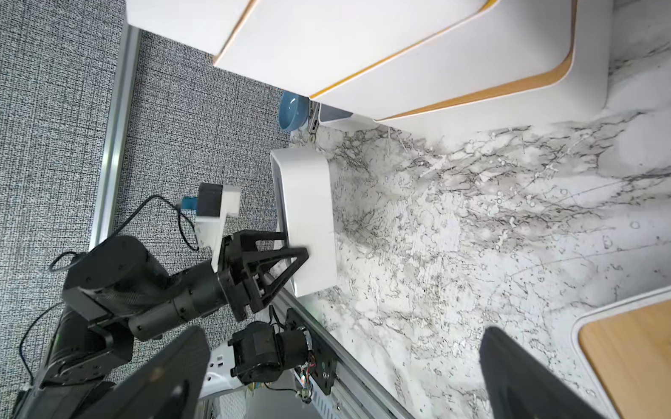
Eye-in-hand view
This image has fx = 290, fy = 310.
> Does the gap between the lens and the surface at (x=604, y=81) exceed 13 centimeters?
Yes
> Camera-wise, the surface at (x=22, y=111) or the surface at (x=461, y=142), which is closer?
The surface at (x=461, y=142)
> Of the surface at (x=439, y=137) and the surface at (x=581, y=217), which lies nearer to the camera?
The surface at (x=581, y=217)
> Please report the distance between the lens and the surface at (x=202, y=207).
Approx. 32.7 centimeters
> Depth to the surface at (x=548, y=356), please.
Approx. 26.9 centimeters
